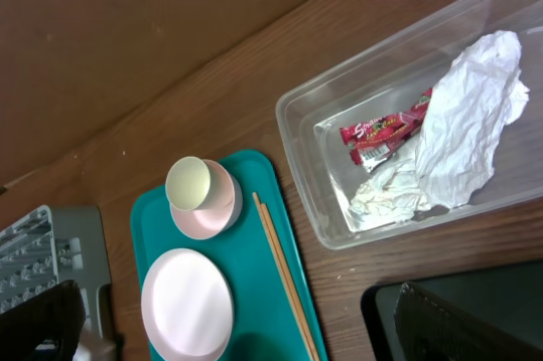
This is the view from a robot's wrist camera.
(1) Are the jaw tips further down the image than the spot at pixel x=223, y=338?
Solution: No.
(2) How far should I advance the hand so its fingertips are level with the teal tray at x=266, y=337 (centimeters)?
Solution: Close to 25.6 centimeters.
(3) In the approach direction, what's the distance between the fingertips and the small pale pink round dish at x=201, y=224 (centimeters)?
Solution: Something like 34.6 centimeters.
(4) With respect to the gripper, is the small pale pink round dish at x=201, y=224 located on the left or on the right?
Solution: Confirmed: left.
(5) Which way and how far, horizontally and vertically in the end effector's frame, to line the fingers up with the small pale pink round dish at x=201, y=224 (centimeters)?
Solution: Move 5.6 centimeters to the left and 19.4 centimeters down.
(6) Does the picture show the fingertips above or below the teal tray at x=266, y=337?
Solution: In the picture, the fingertips are above the teal tray at x=266, y=337.
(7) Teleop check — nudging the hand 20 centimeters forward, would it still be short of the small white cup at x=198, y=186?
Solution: Yes
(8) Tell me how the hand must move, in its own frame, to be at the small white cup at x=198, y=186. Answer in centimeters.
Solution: In the tool frame, the offset from the fingertips to the small white cup at x=198, y=186 is 5.6 centimeters to the left, 12.4 centimeters down and 33.3 centimeters forward.
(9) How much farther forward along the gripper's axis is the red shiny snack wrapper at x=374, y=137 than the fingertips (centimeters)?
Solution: Roughly 29.4 centimeters.
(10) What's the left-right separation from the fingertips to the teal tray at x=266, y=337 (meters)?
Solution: Roughly 0.039 meters to the right.
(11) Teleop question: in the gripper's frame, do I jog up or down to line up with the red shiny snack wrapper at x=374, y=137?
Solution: To aim directly at the red shiny snack wrapper at x=374, y=137, the end effector must shift, in its own frame, down.
